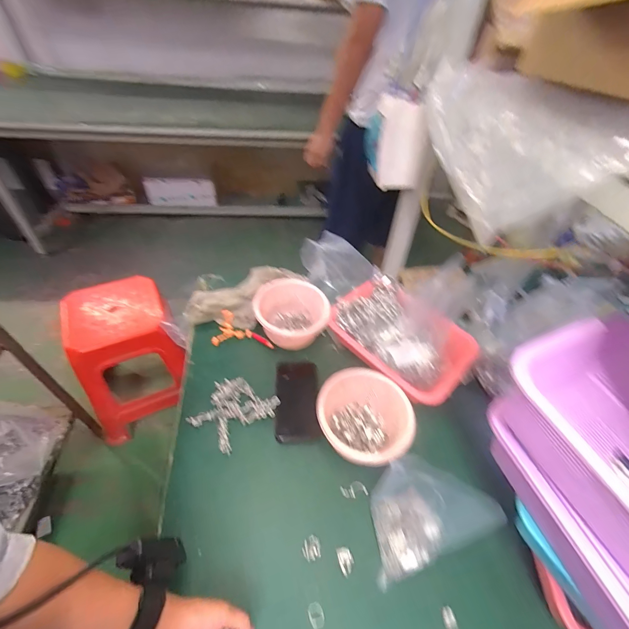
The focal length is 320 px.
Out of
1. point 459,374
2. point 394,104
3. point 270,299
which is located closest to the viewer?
point 394,104

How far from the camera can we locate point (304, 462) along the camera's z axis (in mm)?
545

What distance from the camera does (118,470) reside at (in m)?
1.179

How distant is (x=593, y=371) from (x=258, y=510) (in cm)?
50.1

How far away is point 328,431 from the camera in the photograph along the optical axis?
508 mm

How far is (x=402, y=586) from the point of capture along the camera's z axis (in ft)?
1.415

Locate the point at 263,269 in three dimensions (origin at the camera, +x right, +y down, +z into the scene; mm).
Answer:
(-127, -112, 805)

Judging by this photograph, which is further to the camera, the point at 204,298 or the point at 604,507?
the point at 204,298

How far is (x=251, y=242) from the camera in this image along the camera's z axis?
7.072 feet

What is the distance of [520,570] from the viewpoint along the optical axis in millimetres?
438

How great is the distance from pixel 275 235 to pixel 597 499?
2.050 meters

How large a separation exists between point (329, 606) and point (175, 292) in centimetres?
206.9

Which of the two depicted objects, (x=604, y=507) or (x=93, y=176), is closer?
(x=604, y=507)

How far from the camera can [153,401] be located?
3.704ft

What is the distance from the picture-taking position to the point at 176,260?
6.962ft

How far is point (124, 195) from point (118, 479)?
1600mm

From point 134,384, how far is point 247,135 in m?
1.168

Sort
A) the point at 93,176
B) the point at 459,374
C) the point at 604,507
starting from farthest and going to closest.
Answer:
the point at 93,176
the point at 459,374
the point at 604,507

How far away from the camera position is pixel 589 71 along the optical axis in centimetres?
29.4

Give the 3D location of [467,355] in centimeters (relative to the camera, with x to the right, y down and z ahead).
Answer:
(29.5, 7.8, 62.4)

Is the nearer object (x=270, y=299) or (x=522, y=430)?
(x=522, y=430)

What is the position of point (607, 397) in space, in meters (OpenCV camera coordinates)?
(0.359, 0.102, 0.398)

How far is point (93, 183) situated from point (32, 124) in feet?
2.958
